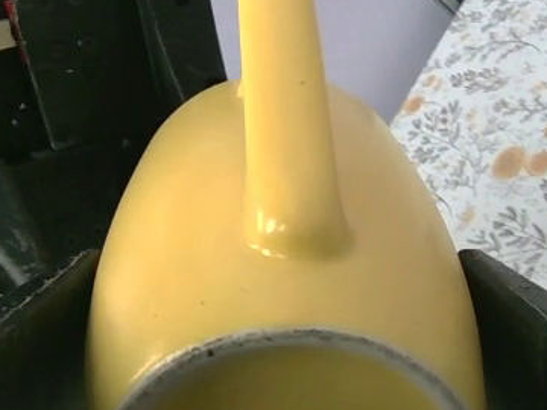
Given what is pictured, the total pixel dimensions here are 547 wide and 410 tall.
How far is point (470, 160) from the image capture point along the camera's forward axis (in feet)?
2.326

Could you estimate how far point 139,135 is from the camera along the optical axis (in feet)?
0.715

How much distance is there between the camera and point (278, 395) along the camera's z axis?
8.9 cm

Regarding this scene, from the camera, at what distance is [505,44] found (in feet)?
2.490

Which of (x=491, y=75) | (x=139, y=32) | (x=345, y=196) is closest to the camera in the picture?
(x=345, y=196)

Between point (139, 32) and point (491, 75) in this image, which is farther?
point (491, 75)

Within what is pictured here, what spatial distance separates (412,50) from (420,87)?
0.288 ft

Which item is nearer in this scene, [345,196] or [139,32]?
[345,196]

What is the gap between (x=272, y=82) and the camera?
0.341ft

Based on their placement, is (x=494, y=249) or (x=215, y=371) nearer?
(x=215, y=371)

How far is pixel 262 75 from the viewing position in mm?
106

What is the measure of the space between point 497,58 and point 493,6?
0.102 meters

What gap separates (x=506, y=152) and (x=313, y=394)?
63.0 cm

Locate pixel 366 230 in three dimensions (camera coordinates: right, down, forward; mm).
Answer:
(14, 4, 101)

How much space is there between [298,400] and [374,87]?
86.2 centimetres

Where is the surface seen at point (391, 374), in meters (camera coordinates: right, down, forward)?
(0.016, 0.022, 0.087)

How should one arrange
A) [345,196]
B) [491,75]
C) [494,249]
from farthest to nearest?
[491,75] > [494,249] > [345,196]

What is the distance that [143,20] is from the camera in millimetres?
212

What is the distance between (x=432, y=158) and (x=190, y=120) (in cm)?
66.6

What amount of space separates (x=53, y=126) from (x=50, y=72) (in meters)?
0.017

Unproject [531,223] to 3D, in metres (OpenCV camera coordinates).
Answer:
(0.234, 0.017, 0.593)

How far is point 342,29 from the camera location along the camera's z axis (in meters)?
0.883

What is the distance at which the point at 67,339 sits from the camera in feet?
0.405
